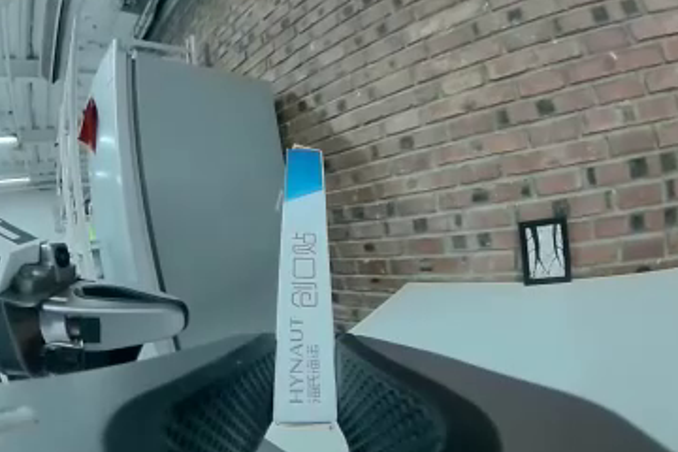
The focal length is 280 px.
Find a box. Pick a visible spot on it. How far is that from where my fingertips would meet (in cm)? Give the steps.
Where the fingertips would meet: at (293, 332), depth ≈ 10.7 cm
Box: at (300, 302), depth ≈ 11.3 cm
Forward = object depth − fingertip depth = 11.3 − 10.7 = 0.6 cm
Right of the fingertips ≈ 0.3 cm
Down from the fingertips ≈ -1.0 cm
Distance = √(forward² + right² + down²) = √(0.6² + 0.3² + (-1.0)²) = 1.2 cm
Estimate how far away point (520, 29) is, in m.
0.532
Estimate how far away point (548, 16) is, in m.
0.483
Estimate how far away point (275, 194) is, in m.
0.954
